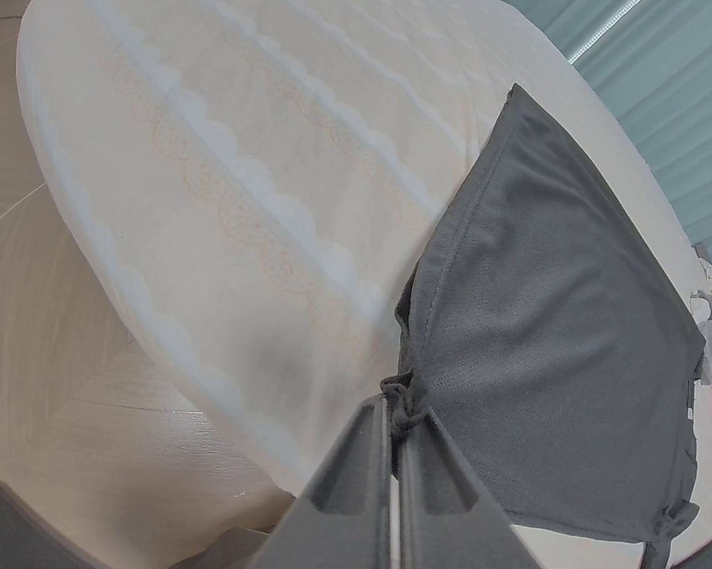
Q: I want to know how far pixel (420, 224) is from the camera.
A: about 16.2 centimetres
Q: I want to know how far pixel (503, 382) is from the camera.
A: about 13.9 centimetres
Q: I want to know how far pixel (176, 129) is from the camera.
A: about 12.3 centimetres
